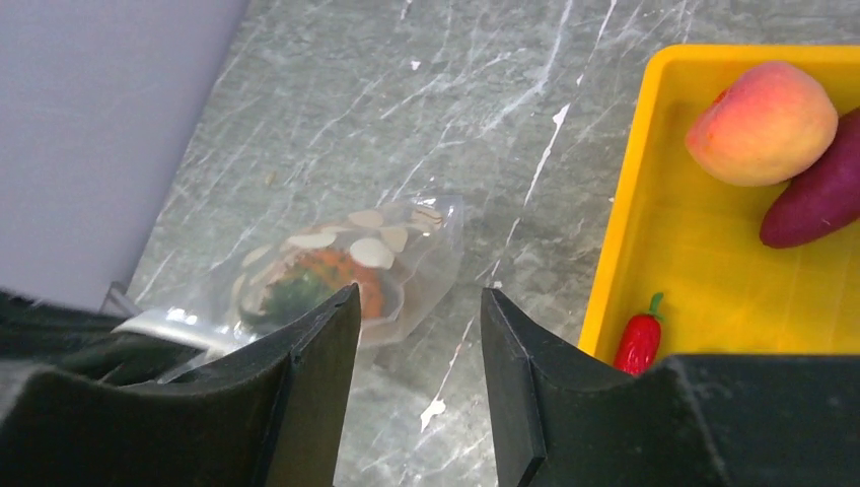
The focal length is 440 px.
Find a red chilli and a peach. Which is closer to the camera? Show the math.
Red chilli: pixel (640, 339), depth ≈ 31.6 cm
Peach: pixel (763, 132), depth ≈ 26.3 cm
Comparison: 26.3 < 31.6
Closer: peach
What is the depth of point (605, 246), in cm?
30.7
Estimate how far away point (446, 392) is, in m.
0.404
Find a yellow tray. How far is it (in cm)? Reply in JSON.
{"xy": [760, 299], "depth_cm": 31.2}
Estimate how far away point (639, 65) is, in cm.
37.8
